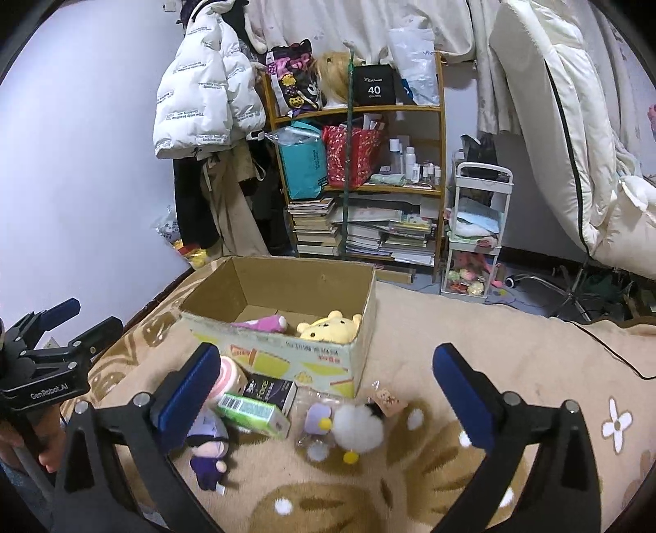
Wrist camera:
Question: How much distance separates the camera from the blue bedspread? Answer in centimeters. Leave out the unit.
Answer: Not in this picture

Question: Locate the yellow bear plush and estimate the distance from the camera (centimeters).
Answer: (328,327), 33.9 centimeters

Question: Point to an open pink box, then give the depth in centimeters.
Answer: Not in the image

